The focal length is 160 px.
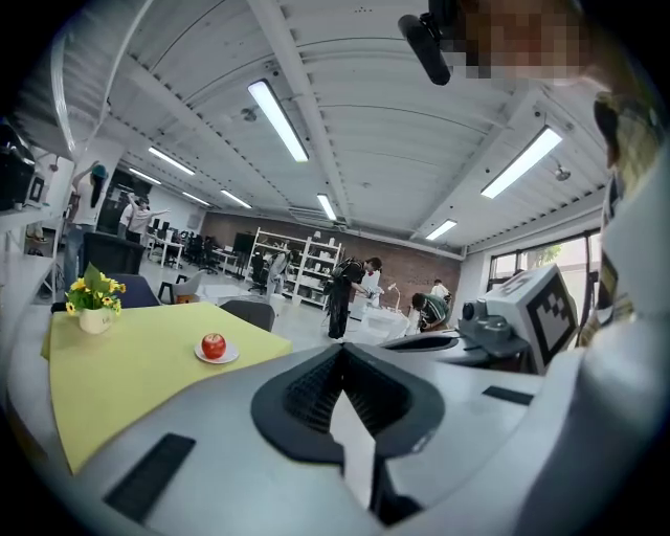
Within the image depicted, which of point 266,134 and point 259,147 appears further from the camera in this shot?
point 259,147

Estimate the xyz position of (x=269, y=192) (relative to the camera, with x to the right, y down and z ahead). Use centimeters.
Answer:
(-193.6, -212.4, 401.7)

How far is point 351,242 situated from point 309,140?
3251 millimetres

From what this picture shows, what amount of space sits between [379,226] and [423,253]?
64.03 inches

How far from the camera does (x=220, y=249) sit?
470.5 cm

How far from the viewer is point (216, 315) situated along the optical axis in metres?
0.693

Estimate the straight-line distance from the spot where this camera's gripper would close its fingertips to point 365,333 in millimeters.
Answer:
2053

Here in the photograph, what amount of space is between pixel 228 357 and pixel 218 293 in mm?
2057

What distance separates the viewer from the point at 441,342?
0.442 ft

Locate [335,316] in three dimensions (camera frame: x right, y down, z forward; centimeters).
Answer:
(-4.9, 87.5, 272.3)

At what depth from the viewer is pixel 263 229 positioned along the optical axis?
498.2 centimetres

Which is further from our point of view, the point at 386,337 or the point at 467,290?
the point at 467,290

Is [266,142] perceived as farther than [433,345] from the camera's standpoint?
Yes

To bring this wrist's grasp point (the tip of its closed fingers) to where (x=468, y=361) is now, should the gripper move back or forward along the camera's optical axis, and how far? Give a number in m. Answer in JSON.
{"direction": "back", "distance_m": 0.027}

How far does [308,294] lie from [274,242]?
2044mm

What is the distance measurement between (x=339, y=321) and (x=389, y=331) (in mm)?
1119

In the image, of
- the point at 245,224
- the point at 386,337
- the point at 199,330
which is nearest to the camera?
the point at 199,330

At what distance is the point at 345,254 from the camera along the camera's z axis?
4.889 meters

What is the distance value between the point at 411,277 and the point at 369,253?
4.949 feet

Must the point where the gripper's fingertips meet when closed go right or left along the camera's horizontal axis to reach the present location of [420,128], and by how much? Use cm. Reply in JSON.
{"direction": "right", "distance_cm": 92.0}

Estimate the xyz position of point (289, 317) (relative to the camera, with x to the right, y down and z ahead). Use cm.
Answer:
(-106.0, 110.0, 327.2)

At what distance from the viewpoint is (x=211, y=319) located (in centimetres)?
63.6

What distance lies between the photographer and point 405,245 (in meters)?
4.655

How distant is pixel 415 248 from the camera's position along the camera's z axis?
182.86 inches

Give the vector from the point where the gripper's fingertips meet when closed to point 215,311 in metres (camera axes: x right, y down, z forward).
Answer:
(-0.692, 0.193, 0.624)

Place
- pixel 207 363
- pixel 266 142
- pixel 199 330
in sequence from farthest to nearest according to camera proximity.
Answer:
pixel 266 142, pixel 199 330, pixel 207 363

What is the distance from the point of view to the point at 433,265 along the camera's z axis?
449.1cm
